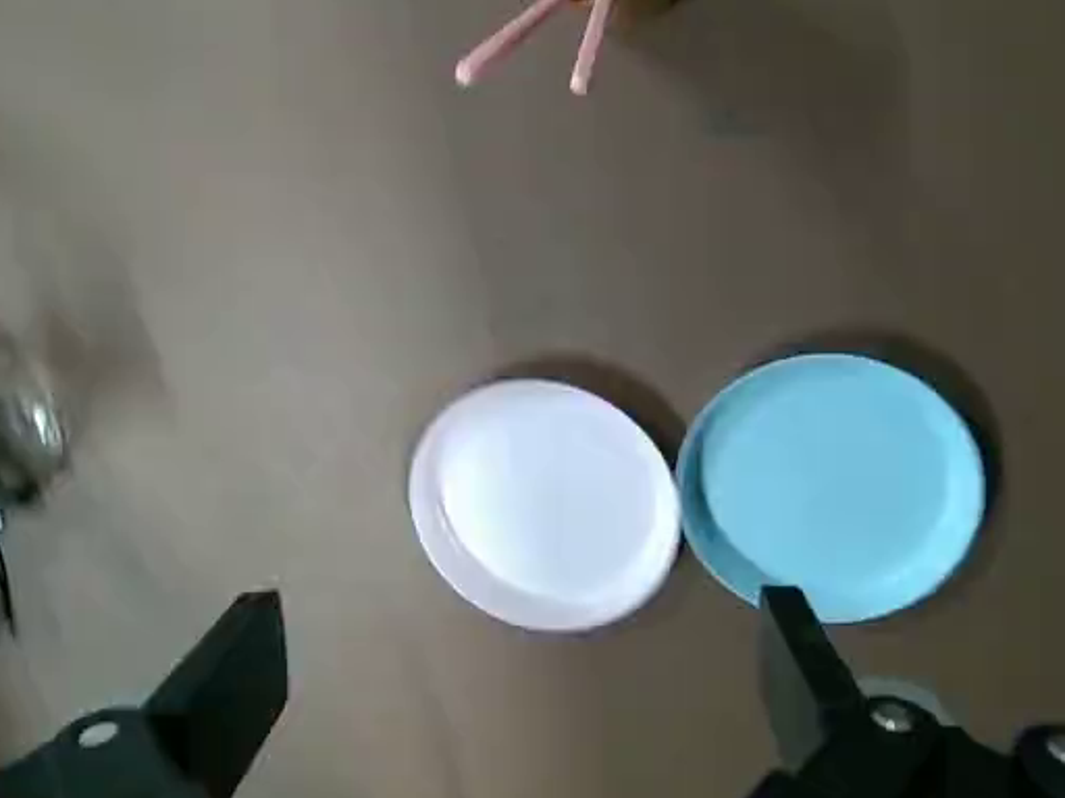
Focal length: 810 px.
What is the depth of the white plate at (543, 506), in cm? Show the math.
Physical size ≈ 18.5 cm
Opposite edges: (410, 506), (677, 506)
Apparent size = 677 - 410 = 267 px
Distance from the camera = focal length * physical size / apparent size = 810 * 18.5 / 267 = 56.1 cm
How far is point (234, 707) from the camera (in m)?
0.118
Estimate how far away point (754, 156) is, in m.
0.475
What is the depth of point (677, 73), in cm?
47.2
